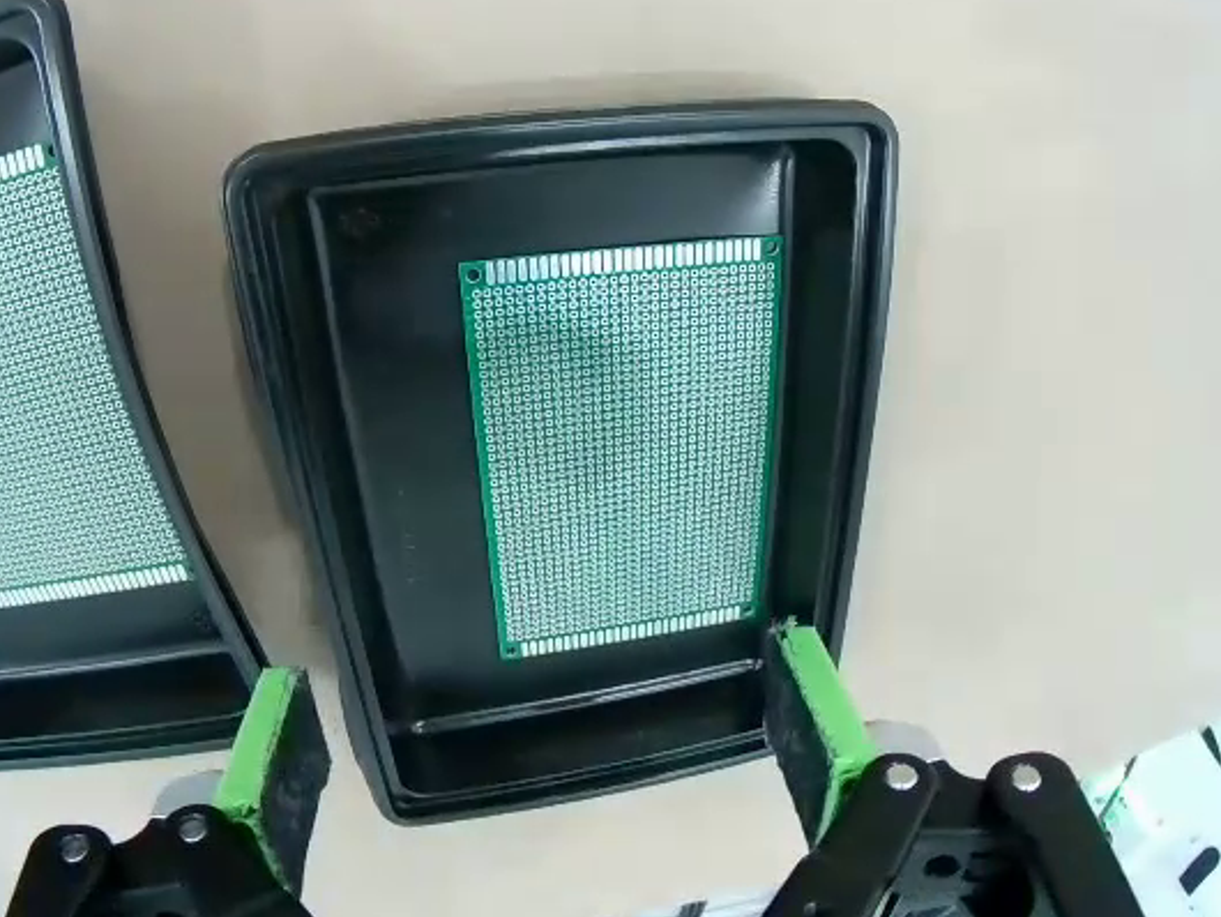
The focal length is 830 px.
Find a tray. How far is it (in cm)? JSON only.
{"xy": [355, 224], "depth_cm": 17.5}
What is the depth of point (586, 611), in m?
0.236
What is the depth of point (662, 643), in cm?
24.9
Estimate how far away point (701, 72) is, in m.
0.176
